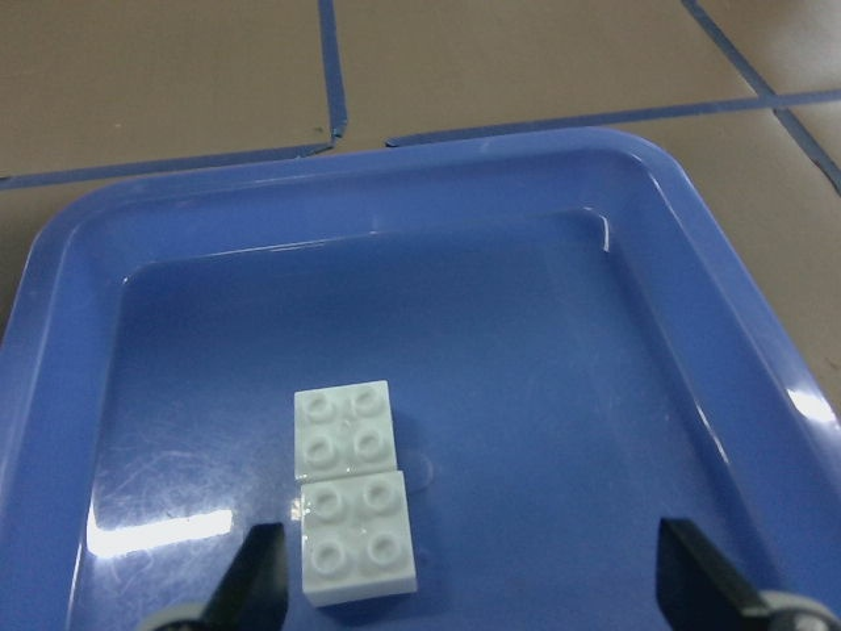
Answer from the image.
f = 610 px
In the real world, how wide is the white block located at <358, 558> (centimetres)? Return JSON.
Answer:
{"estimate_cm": 3.2}
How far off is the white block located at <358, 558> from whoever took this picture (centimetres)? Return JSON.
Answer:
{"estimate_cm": 17.9}
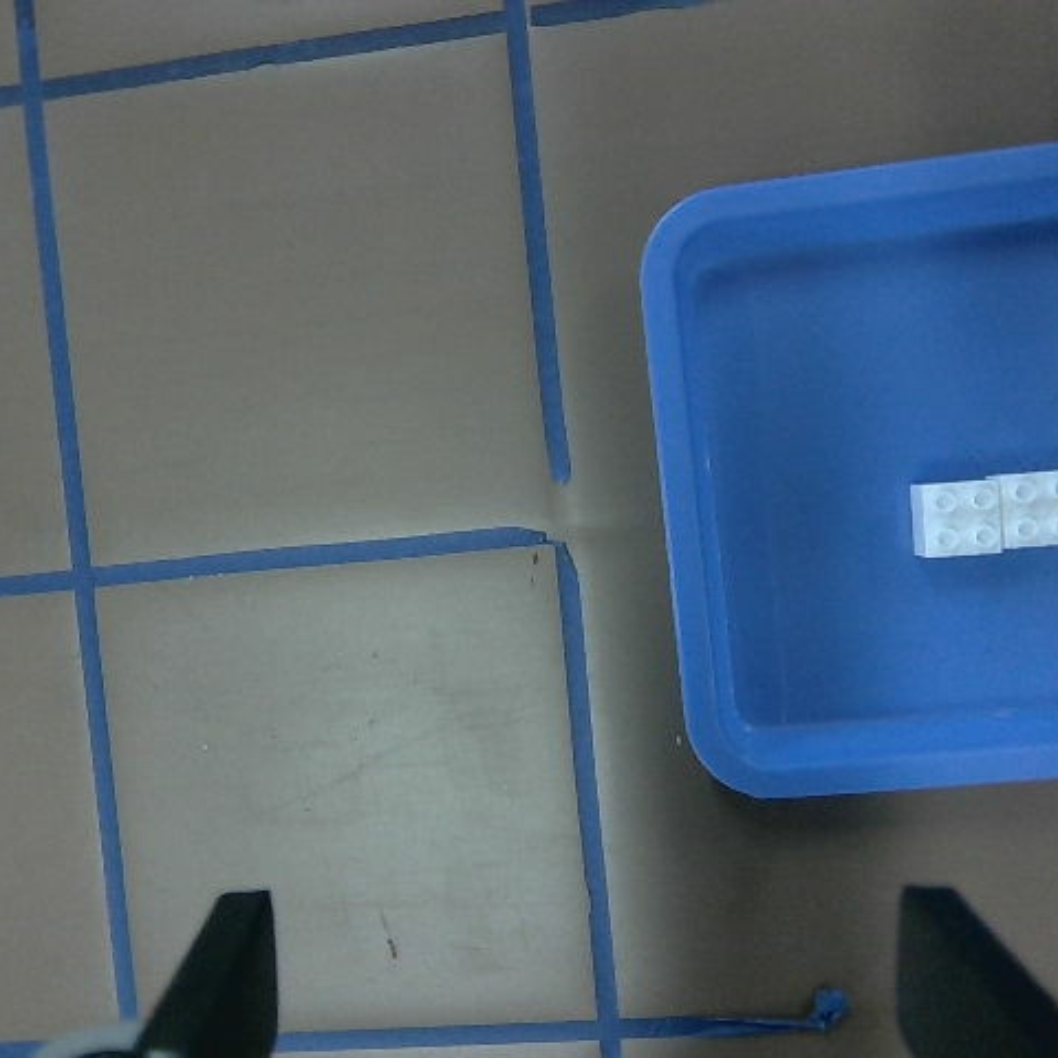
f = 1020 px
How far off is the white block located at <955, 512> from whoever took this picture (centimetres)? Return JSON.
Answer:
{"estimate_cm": 43.9}
